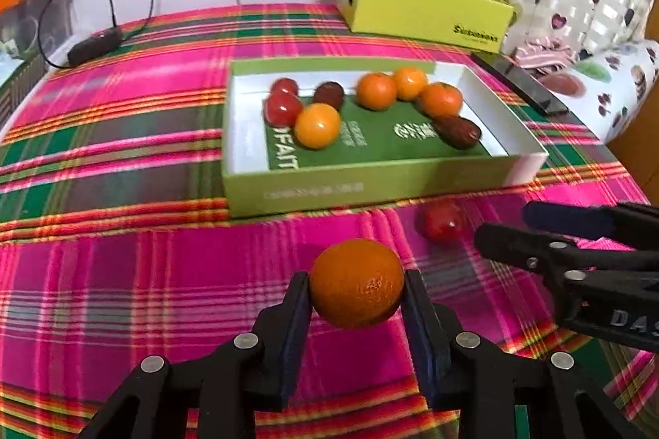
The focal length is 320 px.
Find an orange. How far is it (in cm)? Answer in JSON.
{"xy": [356, 278], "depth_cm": 10.6}
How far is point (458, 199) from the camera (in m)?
0.227
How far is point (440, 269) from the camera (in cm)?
18.7
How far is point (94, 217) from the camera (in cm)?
16.5
